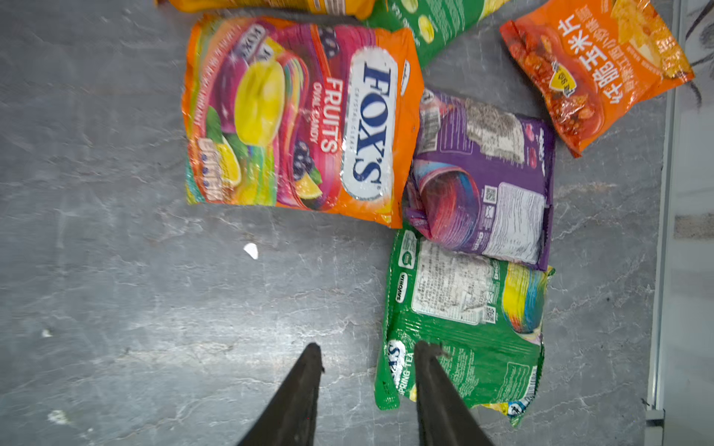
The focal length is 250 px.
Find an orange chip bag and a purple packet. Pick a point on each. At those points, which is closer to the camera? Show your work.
Orange chip bag: pixel (601, 58), depth ≈ 23.2 cm
Purple packet: pixel (479, 184), depth ≈ 19.1 cm
Comparison: 19.1 < 23.2
Closer: purple packet
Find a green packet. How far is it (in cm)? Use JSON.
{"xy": [467, 302], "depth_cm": 20.5}
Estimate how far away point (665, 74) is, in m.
0.240
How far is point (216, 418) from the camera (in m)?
0.187
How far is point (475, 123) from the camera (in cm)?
19.5
